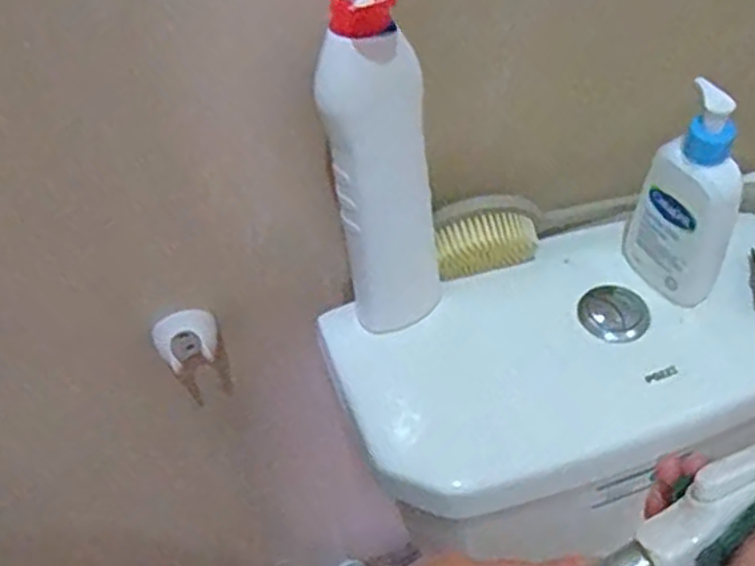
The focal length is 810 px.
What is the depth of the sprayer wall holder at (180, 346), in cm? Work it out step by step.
Edge pixels: (154, 346), (217, 323)
Real size ≈ 5.3 cm
Size in pixels = √((217 − 154)² + (346 − 323)²) = 67 px
Distance from the camera = focal length × real size / size in pixels = 810 × 5.3 / 67 = 64.1 cm
